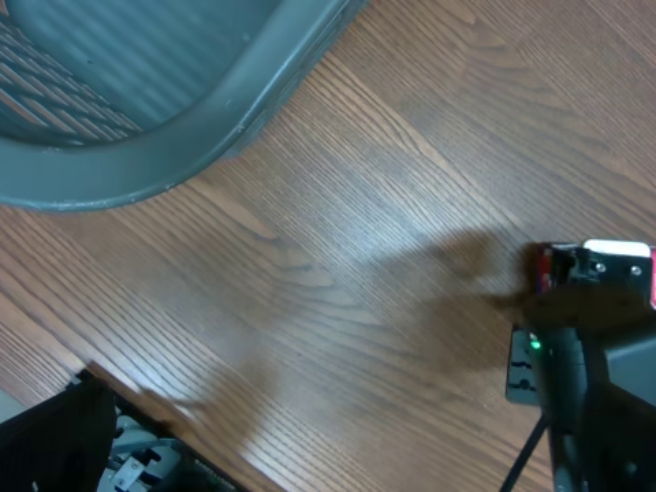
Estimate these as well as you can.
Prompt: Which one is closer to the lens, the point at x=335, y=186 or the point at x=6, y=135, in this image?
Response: point at x=6, y=135

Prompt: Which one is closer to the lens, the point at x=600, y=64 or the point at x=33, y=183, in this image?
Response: point at x=33, y=183

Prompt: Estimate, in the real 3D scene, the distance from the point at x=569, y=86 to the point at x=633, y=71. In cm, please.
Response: 7.2

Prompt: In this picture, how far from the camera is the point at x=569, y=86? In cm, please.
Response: 43.2

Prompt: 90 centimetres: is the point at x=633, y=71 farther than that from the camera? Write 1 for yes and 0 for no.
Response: 0

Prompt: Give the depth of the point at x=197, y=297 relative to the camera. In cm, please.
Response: 41.3

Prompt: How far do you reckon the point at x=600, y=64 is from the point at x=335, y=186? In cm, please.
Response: 29.4

